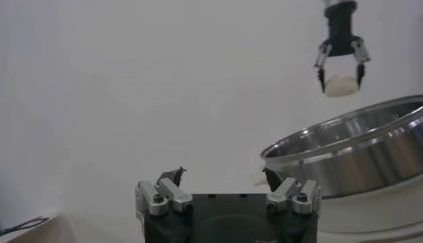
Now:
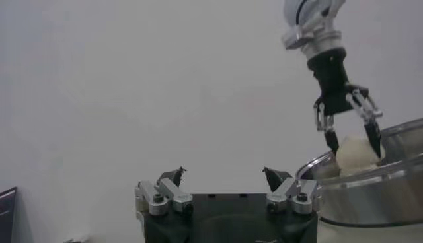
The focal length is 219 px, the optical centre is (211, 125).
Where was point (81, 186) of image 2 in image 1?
[50, 163]
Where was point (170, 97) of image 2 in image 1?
[144, 75]
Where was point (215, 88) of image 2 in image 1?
[190, 68]
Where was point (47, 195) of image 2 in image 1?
[12, 172]
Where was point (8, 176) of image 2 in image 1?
out of view
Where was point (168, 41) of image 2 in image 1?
[142, 16]
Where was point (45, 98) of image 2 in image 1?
[7, 69]
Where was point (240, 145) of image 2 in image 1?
[214, 125]
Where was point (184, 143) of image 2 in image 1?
[157, 122]
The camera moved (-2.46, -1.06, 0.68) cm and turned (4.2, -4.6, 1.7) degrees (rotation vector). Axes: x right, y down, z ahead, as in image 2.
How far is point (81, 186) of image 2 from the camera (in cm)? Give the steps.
Same point in image 1: (50, 163)
Lens distortion: small
With the camera's turn undone = (50, 163) rotated by (-4.2, 4.6, -1.7) degrees = (75, 182)
Disparity in x = 75 - 81 = -6 px, too small to triangulate
Estimated depth ≈ 63.1 cm
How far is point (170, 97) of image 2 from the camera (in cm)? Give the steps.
Same point in image 1: (144, 75)
Lens distortion: small
With the camera's turn undone = (144, 75) rotated by (-4.2, 4.6, -1.7) degrees = (162, 94)
Disparity in x = 162 - 170 = -8 px, too small to triangulate
Estimated depth ≈ 62.6 cm
